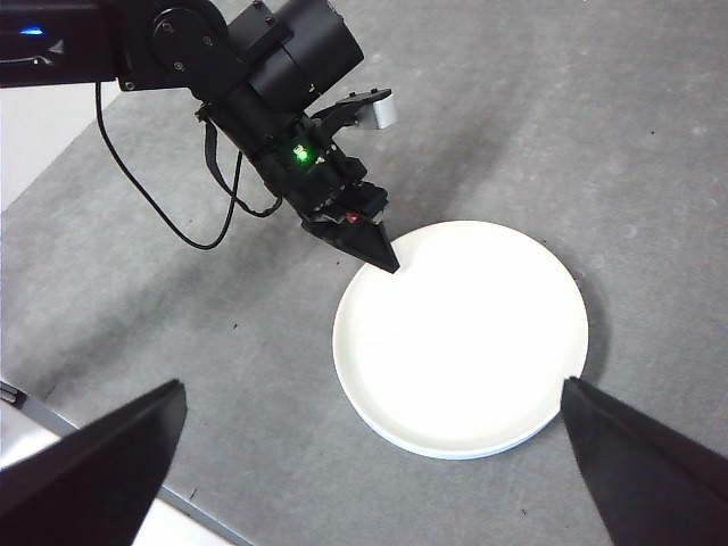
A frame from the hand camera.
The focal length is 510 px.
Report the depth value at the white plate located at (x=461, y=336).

The white plate located at (x=461, y=336) sits about 17.3 inches away.

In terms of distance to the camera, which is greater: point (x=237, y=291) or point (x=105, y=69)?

The farther one is point (x=237, y=291).

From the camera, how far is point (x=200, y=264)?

About 22.7 inches.

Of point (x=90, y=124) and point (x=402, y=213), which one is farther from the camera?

Point (x=90, y=124) is the more distant one.

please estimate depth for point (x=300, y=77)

13.7 inches.

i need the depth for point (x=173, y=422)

Roughly 4.6 inches from the viewpoint.

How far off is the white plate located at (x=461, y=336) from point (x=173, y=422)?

roughly 13.6 inches

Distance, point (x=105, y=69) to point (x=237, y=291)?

My estimate is 10.7 inches.

